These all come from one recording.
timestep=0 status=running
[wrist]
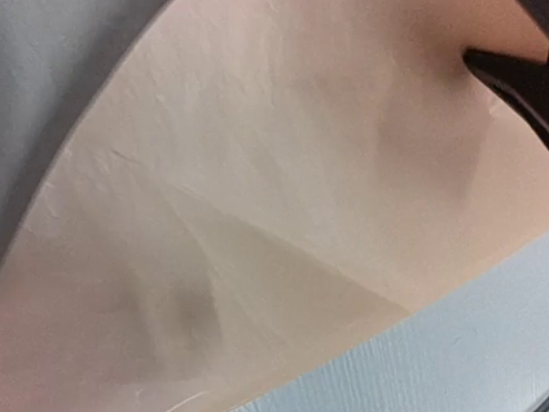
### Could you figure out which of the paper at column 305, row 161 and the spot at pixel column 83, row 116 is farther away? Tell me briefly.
Farther: the paper at column 305, row 161

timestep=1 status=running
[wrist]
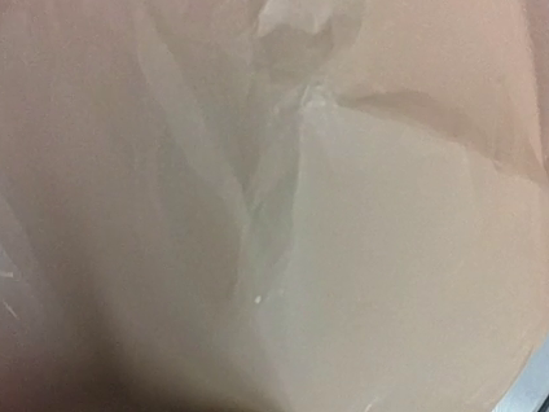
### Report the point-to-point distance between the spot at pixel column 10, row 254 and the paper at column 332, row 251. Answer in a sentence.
It's about 10.5 centimetres.

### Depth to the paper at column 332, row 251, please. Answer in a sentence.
The paper at column 332, row 251 sits about 15.6 centimetres away.

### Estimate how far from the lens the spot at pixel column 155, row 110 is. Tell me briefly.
11.7 centimetres or so.

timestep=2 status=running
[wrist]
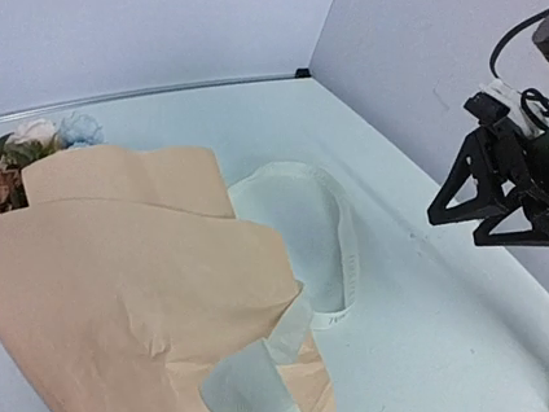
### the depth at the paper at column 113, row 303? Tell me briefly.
30.6 centimetres from the camera.

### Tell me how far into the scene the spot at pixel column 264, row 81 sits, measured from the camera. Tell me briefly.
Estimated at 87.5 centimetres.

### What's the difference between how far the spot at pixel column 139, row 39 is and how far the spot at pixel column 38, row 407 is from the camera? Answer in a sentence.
I'd say 34.6 centimetres.

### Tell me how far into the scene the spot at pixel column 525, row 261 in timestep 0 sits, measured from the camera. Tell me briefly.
Approximately 27.2 centimetres.

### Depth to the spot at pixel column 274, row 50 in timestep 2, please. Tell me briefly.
83.2 centimetres or so.

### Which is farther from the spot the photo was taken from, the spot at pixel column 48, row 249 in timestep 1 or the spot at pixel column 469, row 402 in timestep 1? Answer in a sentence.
My answer is the spot at pixel column 469, row 402 in timestep 1.

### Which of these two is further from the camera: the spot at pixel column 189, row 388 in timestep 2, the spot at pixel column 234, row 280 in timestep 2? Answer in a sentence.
The spot at pixel column 234, row 280 in timestep 2, it's more distant.

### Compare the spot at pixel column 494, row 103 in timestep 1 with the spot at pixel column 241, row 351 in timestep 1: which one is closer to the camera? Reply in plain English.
The spot at pixel column 241, row 351 in timestep 1, by the look of it.

